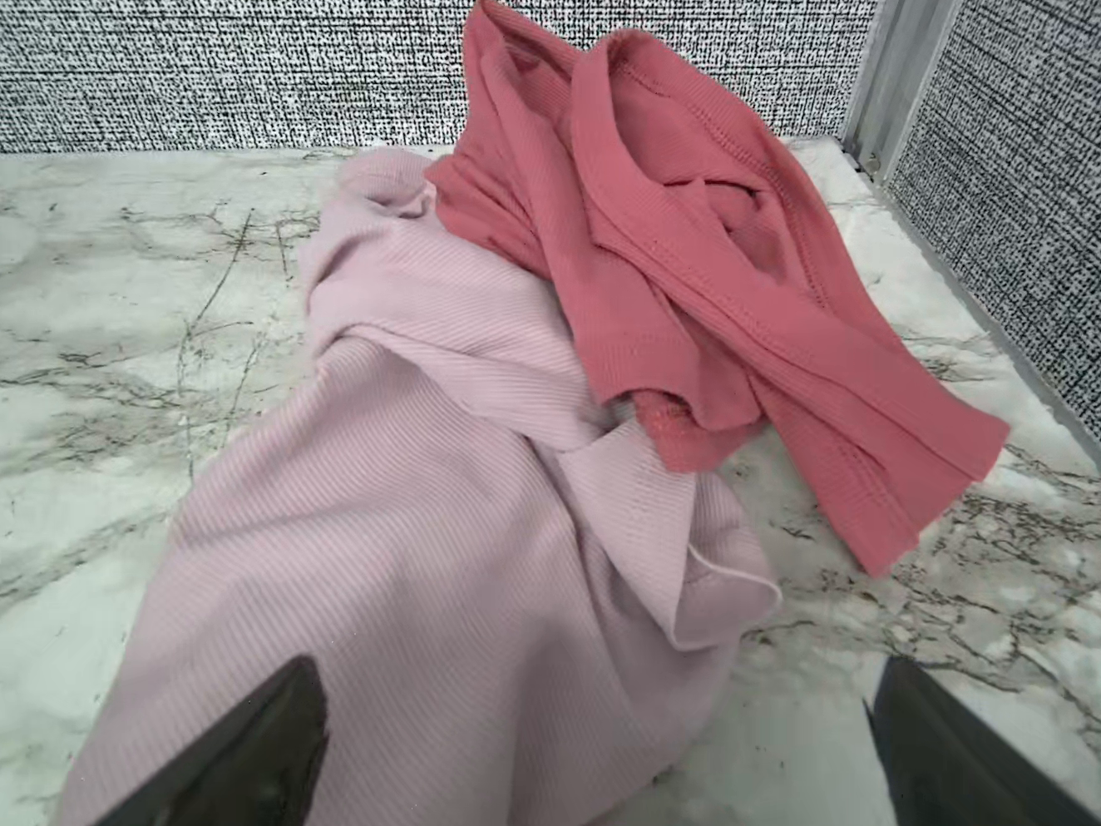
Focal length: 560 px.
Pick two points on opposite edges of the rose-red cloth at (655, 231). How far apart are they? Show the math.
Physical size ≈ 25.9 cm
Edge pixels: (467, 20), (922, 530)
Size in the image = √((922 - 467)² + (530 - 20)²) = 683 px
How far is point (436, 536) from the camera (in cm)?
14.9
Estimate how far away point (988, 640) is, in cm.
17.8
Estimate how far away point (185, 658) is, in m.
0.12
